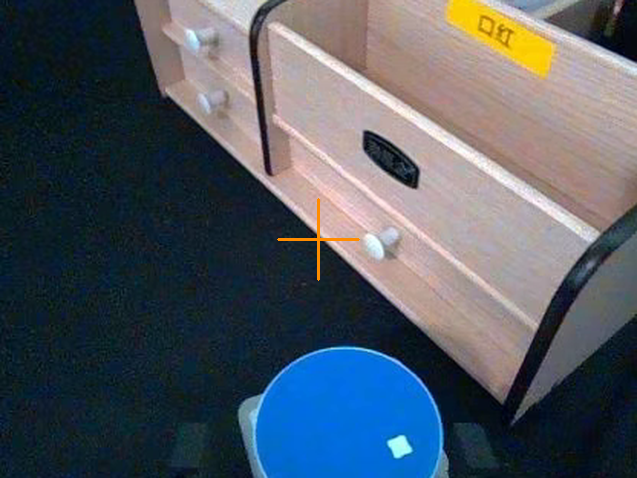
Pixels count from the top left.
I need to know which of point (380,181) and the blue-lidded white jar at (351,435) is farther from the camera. Point (380,181).
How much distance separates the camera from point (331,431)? ~169 mm.
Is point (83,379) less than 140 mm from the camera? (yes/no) No.
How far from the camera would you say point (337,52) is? ~288 mm.
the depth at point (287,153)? ~305 mm.
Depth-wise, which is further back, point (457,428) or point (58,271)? Point (58,271).
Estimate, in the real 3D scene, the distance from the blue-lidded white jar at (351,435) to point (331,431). ~6 mm.
